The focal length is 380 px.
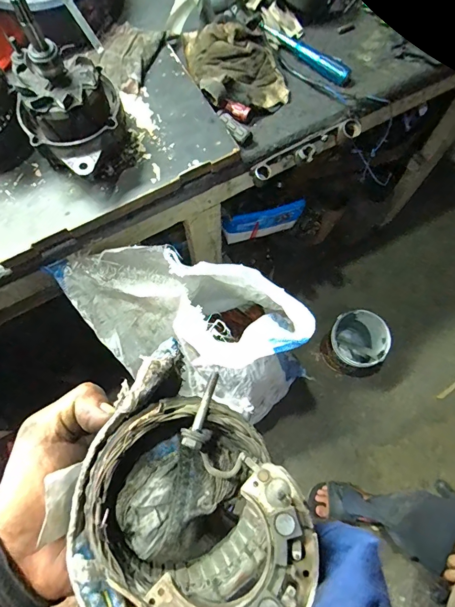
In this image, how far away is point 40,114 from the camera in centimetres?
45.6

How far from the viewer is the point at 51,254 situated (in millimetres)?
557

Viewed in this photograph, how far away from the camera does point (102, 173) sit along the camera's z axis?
1.831ft

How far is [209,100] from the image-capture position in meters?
0.603

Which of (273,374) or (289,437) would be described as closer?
(273,374)

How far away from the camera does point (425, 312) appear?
1336mm

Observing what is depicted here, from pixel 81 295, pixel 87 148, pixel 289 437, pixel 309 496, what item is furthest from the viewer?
pixel 289 437

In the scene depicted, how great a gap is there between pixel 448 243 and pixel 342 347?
2.161ft

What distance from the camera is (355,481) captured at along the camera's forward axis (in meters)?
1.240

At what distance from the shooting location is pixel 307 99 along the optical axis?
2.080 ft

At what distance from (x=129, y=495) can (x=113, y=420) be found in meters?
0.042

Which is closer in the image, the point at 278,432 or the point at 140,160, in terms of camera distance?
the point at 140,160

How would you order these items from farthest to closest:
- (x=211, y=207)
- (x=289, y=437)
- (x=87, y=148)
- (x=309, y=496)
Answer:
(x=289, y=437) > (x=309, y=496) > (x=211, y=207) > (x=87, y=148)

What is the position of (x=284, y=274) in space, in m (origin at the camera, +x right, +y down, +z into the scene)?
(0.198, -0.103, 1.316)

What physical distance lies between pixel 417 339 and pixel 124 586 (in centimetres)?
137.1

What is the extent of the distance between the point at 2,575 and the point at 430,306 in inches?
56.02

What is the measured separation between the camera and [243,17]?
594mm

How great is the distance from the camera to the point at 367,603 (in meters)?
0.153

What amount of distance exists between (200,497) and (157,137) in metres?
0.520

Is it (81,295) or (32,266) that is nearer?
(32,266)

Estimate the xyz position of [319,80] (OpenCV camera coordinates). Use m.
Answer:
(0.158, -0.384, 0.647)

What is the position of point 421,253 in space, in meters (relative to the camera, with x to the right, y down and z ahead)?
(0.801, -0.206, 1.549)

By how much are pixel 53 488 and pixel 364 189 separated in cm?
113.9
